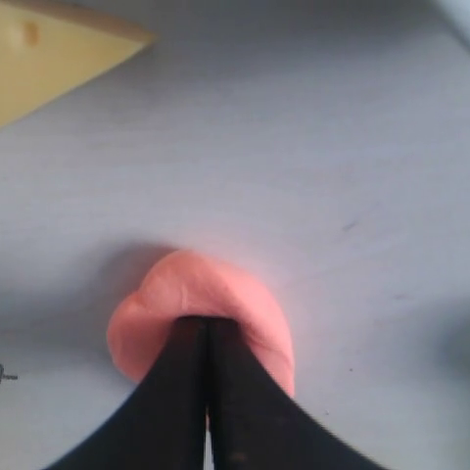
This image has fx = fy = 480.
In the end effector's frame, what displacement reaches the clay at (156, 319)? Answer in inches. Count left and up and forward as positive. +0.5, +0.4, +0.0
